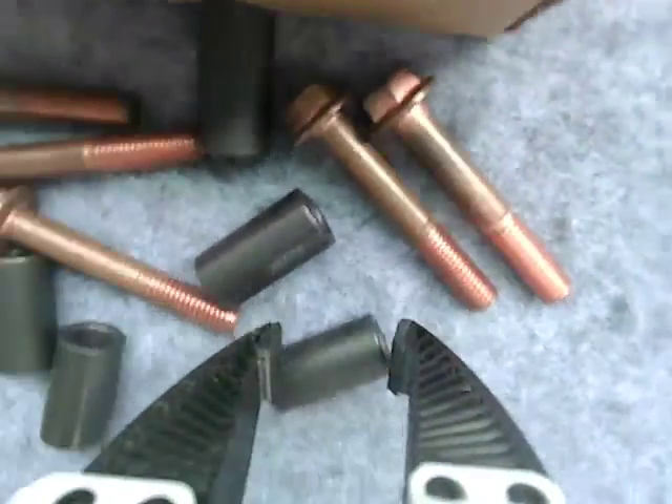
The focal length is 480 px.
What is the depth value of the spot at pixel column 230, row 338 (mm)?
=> The spot at pixel column 230, row 338 has a depth from the camera of 143 mm.
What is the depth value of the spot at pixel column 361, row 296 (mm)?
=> The spot at pixel column 361, row 296 has a depth from the camera of 137 mm.
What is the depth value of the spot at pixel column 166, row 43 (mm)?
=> The spot at pixel column 166, row 43 has a depth from the camera of 125 mm.
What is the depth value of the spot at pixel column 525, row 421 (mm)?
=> The spot at pixel column 525, row 421 has a depth from the camera of 142 mm.
